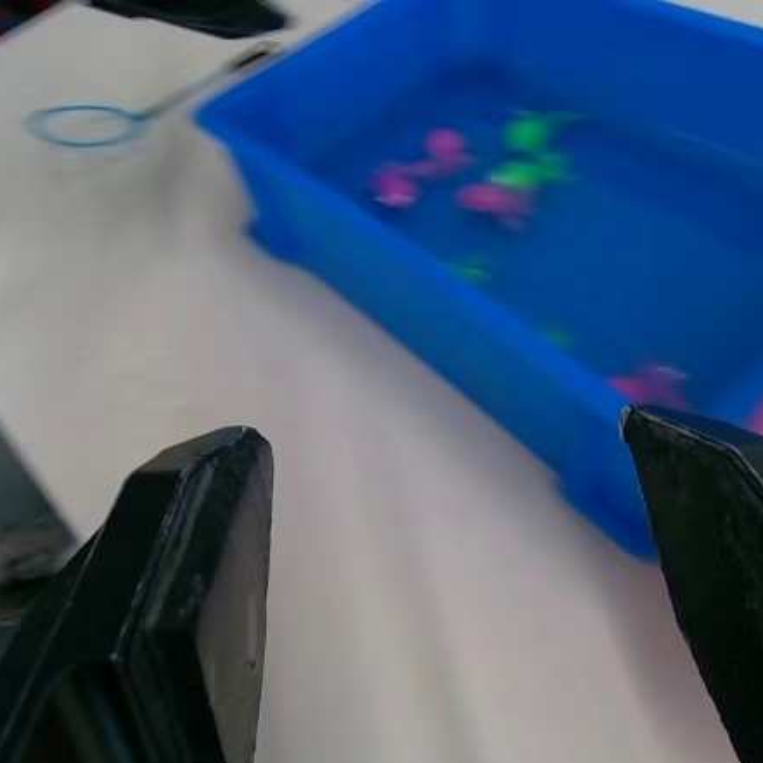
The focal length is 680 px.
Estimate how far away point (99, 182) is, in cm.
46.5
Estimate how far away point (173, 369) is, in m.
0.357
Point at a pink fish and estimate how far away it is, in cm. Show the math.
Location: (487, 198)
Edges: (459, 194), (528, 212)
Size in pixels = sqrt((528 - 459)**2 + (212 - 194)**2) = 71 px
True size ~ 3.8 cm
Depth = focal length * true size / size in pixels = 680 * 3.8 / 71 = 36.4 cm
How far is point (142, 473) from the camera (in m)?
0.073
